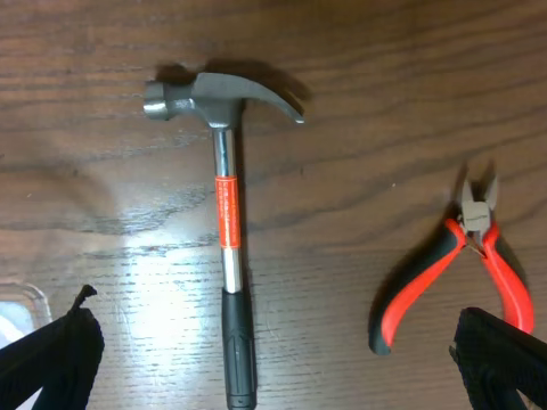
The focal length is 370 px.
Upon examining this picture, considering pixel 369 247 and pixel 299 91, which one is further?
pixel 369 247

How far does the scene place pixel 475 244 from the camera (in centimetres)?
18.4

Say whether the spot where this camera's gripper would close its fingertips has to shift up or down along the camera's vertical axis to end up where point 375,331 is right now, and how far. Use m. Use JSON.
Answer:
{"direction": "down", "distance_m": 0.033}

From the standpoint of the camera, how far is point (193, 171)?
6.84 inches

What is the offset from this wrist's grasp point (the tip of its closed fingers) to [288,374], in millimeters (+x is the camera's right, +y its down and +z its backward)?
(9, 63, -119)

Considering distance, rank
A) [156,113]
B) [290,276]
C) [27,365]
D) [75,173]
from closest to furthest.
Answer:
[27,365] < [156,113] < [75,173] < [290,276]

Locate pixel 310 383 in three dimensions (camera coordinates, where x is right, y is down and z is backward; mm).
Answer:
(22, 104, -216)

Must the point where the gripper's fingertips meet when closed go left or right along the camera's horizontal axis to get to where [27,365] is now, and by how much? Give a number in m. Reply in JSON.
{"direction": "left", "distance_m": 0.046}

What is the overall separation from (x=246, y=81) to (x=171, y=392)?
17.9 cm

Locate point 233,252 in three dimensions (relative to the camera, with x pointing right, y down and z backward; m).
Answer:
(-0.019, 0.022, -0.174)

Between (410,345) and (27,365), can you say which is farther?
(410,345)

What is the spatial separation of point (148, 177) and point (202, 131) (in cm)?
3.4

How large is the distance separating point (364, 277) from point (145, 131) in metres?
0.130

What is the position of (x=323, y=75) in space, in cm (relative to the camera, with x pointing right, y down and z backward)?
(2.2, -5.7, -16.2)

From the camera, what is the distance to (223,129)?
155 mm

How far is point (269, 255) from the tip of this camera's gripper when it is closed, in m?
0.094

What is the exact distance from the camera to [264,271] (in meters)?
0.192

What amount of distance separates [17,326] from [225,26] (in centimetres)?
18.8

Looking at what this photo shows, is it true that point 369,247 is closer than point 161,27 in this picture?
No

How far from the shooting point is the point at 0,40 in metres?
0.154

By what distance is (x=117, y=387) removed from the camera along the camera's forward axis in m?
0.213

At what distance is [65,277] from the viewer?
19.0 cm

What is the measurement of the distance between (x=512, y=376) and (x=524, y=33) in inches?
6.00

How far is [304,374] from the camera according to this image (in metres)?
0.214

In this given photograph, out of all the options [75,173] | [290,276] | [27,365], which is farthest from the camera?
[290,276]

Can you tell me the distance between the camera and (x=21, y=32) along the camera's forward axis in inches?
6.02

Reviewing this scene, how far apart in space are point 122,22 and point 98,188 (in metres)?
0.075
